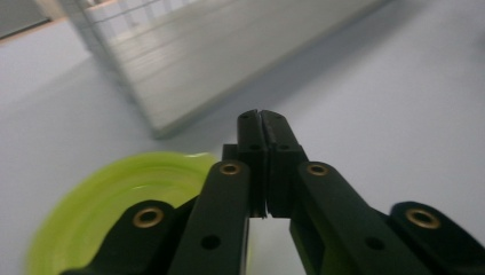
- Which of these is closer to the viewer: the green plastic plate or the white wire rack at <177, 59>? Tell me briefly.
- Should be the green plastic plate.
